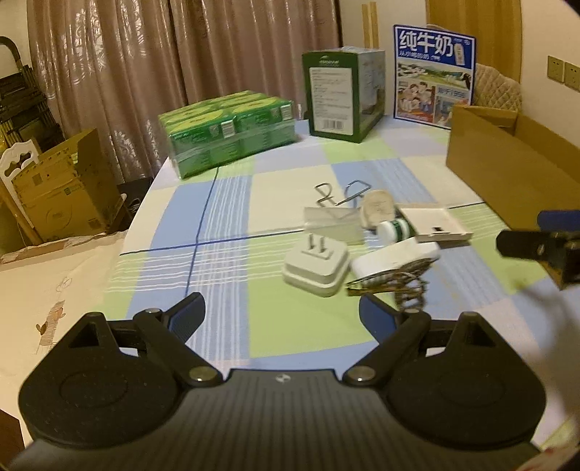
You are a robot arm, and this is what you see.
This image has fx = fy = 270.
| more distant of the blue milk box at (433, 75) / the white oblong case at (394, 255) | blue milk box |
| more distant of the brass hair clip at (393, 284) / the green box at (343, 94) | green box |
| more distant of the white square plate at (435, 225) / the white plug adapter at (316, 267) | white square plate |
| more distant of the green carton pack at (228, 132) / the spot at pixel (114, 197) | spot at pixel (114, 197) |
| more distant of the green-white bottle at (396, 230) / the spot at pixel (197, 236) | spot at pixel (197, 236) |
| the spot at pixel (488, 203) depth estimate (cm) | 35.4 |
